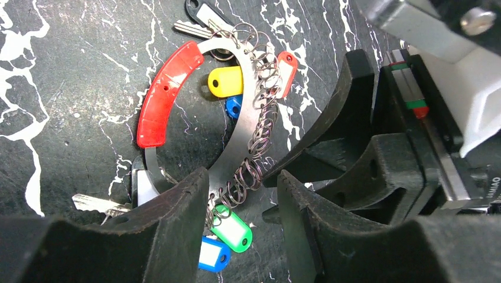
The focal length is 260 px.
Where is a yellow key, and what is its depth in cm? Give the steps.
Position in the image: (225, 81)
Edge pixels: (223, 67), (226, 96)
Apparent size = sqrt((226 - 223)**2 + (96 - 67)**2) = 29 px
Physical size ~ 2.2 cm
Distance = focal length * physical size / apparent size = 260 * 2.2 / 29 = 19.7 cm
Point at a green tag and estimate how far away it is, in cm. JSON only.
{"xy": [232, 230], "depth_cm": 20.0}
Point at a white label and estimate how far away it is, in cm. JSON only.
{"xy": [209, 250], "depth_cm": 18.9}
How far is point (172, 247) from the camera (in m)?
0.079
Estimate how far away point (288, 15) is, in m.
0.253
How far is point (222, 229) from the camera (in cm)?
19.6
